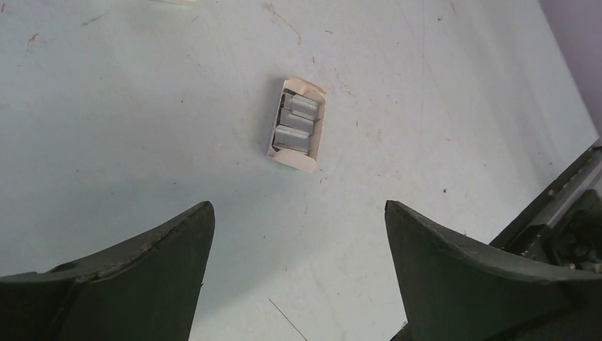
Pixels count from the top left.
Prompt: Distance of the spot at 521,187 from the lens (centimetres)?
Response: About 37.2 cm.

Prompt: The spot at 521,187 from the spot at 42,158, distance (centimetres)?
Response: About 45.6 cm.

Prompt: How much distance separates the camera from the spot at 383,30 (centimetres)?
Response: About 30.5 cm.

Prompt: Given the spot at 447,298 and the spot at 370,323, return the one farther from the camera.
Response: The spot at 370,323.

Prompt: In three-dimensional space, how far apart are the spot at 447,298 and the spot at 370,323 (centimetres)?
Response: About 14.8 cm.

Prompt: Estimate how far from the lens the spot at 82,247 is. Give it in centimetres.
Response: About 14.4 cm.

